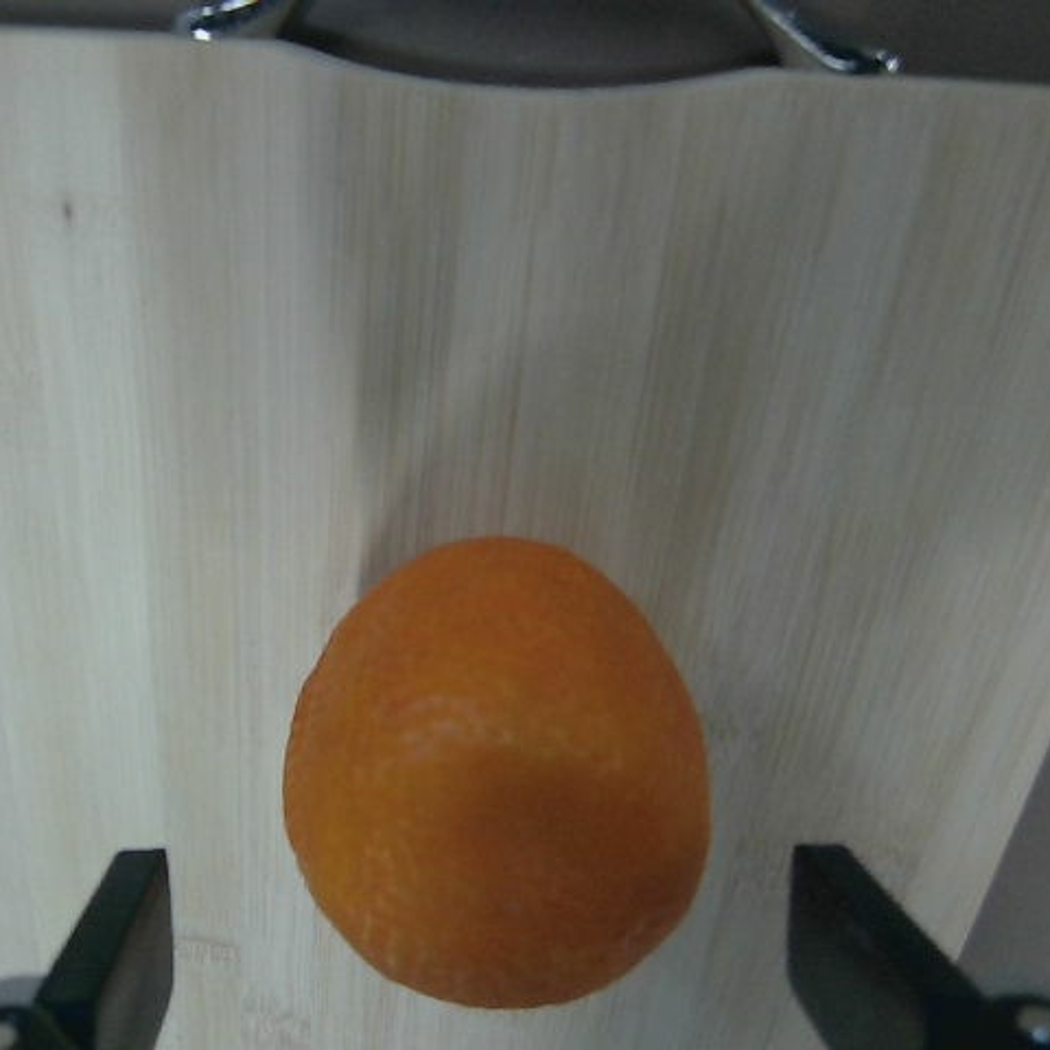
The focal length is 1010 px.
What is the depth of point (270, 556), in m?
0.213
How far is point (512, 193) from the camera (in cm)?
17.4
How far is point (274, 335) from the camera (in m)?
0.192
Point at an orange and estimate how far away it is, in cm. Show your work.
Position in the image: (495, 764)
Edge pixels: (369, 594), (623, 974)
Span in pixels = sqrt((623 - 369)^2 + (974 - 594)^2) = 457 px
Physical span ≈ 7.3 cm
Distance from the camera = focal length * physical span / span in pixels = 1010 * 7.3 / 457 = 16.1 cm
